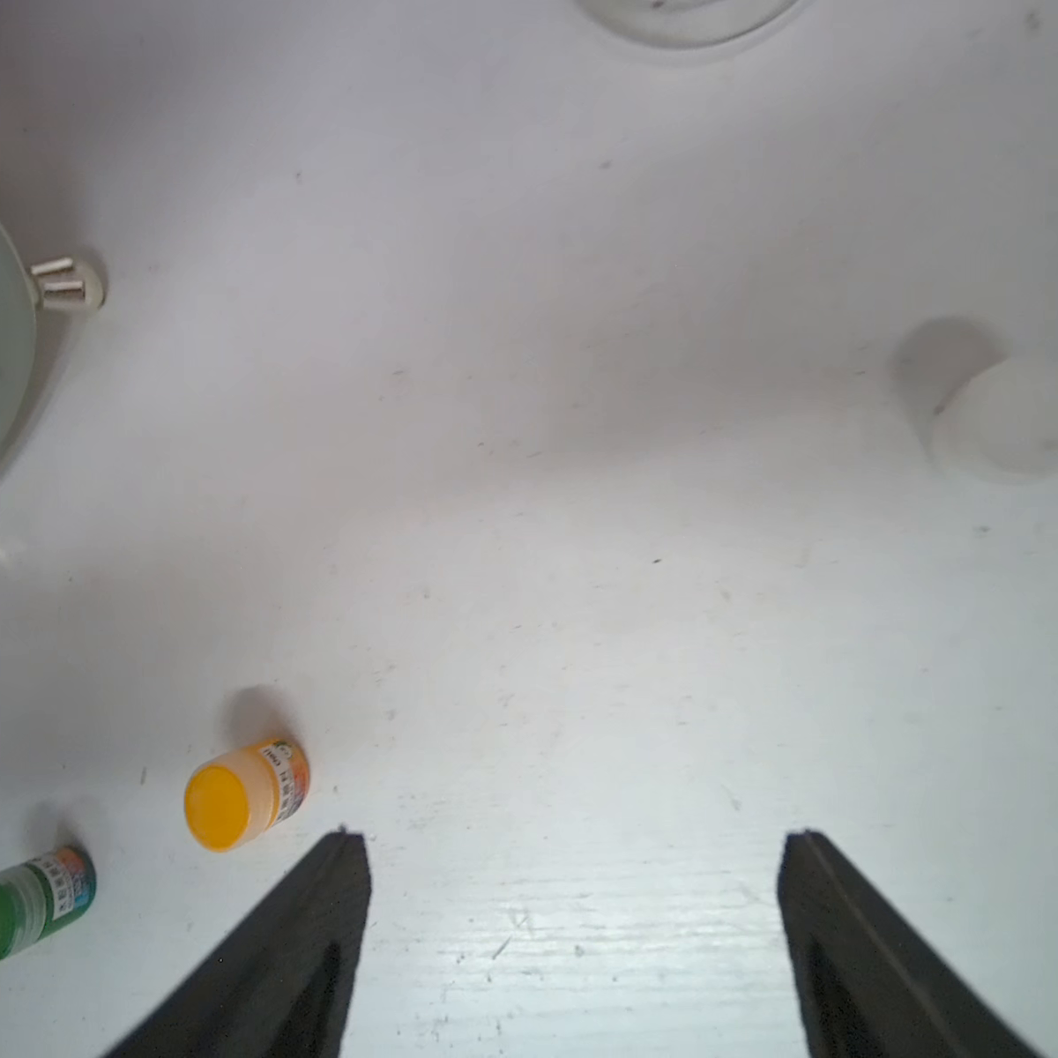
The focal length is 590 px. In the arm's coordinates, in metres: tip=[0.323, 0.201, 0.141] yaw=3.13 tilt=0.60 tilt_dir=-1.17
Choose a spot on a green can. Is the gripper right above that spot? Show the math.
Green can: at (27, 901)
Going straight down, the gripper lands at: (664, 697)
Offset right in the picture ≈ -0.277 m
Offset up in the picture ≈ -0.094 m
Picture right, in the arm's axes = (cos(yaw), sin(yaw)) = (cos(3.13), sin(3.13)) = (-1.000, 0.012)
Picture up, in the arm's axes = (-sin(yaw), cos(yaw)) = (-0.012, -1.000)
Move = offset right · picture right + offset up · picture up = -0.277 · (-1.000, 0.012) + (-0.094) · (-0.012, -1.000) = (0.278, 0.091) m
Target = tip + move = (0.323, 0.201) + (0.278, 0.091) = (0.601, 0.292) m
Distance to move = √(0.278² + 0.091²) = 0.293 m
Lined up (within 0.02 m)? 0.293 ≥ 0.02, so no
